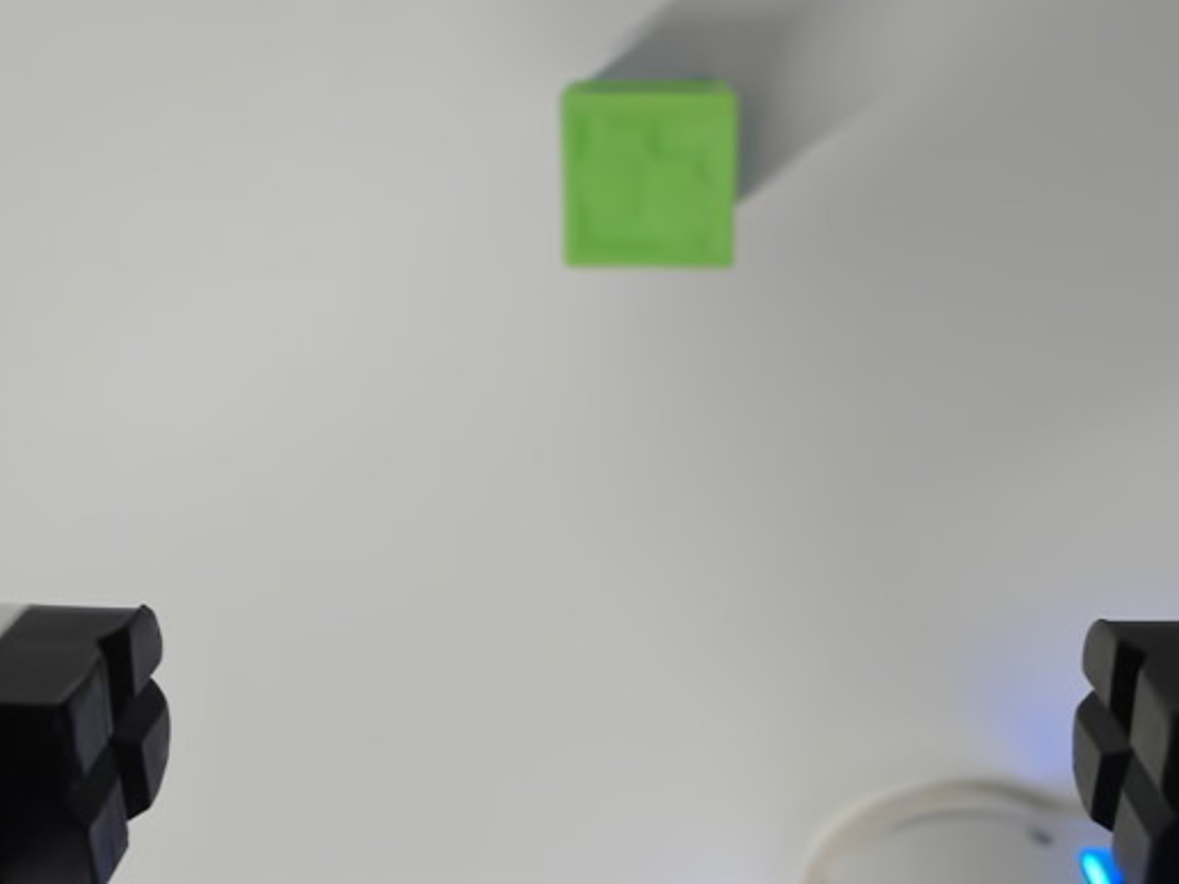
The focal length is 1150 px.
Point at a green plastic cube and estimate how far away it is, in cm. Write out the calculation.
Position in the image: (645, 147)
Edges: (565, 173), (734, 173)
Apparent size = 734 - 565 = 169 px
Actual size: about 5.2 cm
Depth = focal length * actual size / apparent size = 1150 * 5.2 / 169 = 35.4 cm
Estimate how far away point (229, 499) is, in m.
0.503
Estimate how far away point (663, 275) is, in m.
0.473
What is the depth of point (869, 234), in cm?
46.8
